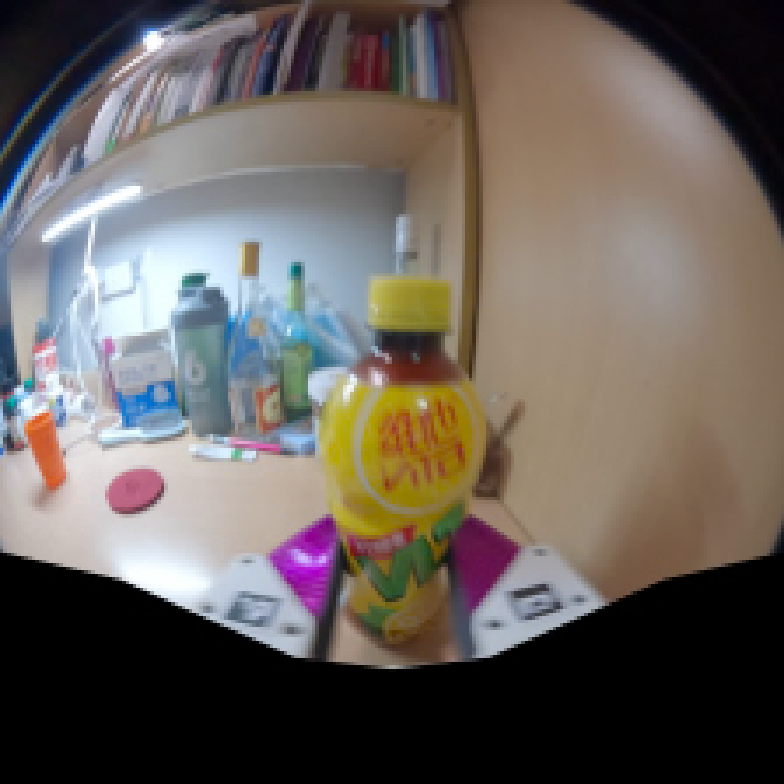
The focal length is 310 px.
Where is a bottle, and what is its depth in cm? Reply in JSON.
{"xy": [404, 435], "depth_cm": 8.1}
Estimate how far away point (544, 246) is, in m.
0.220
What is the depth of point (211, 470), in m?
0.320
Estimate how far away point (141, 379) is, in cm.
38.0
